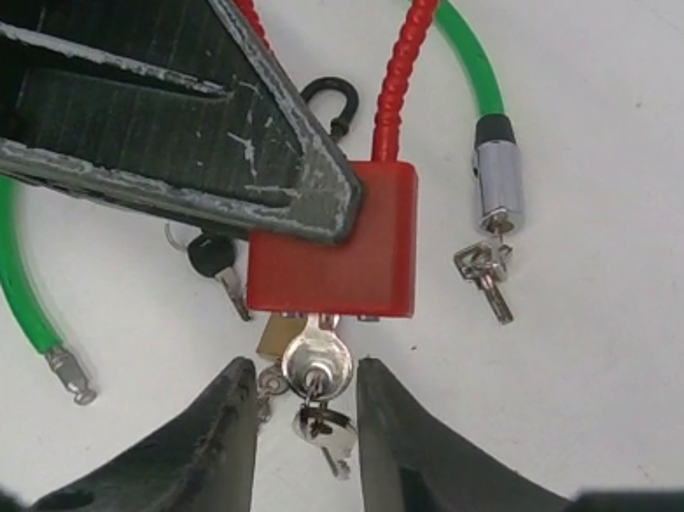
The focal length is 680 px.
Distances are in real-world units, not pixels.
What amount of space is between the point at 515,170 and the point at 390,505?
0.844ft

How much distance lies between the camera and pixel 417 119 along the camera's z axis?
1.187 feet

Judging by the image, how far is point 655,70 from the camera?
0.356 m

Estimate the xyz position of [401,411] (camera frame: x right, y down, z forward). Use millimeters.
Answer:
(9, 25, 109)

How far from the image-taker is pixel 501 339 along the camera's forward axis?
303 mm

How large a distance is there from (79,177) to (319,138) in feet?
0.150

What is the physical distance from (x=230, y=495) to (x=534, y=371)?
0.225m

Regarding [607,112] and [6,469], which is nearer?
[6,469]

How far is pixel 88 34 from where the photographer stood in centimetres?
13.8

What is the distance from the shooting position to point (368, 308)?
13.2 cm

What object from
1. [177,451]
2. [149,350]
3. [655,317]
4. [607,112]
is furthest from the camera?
[607,112]

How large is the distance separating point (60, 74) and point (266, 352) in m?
0.185

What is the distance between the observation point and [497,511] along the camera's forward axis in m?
0.069

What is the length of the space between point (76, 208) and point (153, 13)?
25.3 centimetres

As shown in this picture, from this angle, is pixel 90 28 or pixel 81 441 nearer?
pixel 90 28

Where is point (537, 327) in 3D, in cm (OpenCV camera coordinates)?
(8.6, 3.2, 30.4)

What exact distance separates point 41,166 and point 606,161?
281 mm

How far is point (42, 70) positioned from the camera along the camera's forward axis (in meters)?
0.139

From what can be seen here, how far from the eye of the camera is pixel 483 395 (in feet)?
0.963

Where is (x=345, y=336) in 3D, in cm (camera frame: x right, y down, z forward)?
(0.1, 3.7, 31.3)

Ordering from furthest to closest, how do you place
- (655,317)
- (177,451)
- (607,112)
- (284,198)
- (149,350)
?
(607,112) > (149,350) > (655,317) > (284,198) > (177,451)

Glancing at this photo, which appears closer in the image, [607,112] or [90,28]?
[90,28]

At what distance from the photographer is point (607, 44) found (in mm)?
367
